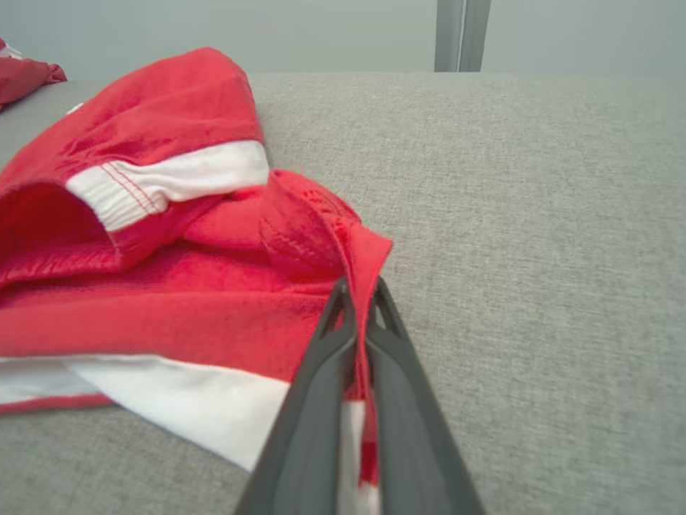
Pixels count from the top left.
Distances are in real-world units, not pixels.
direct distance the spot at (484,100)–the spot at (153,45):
71 cm.
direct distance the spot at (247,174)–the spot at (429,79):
20 cm.
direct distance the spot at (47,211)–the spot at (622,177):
26 cm.
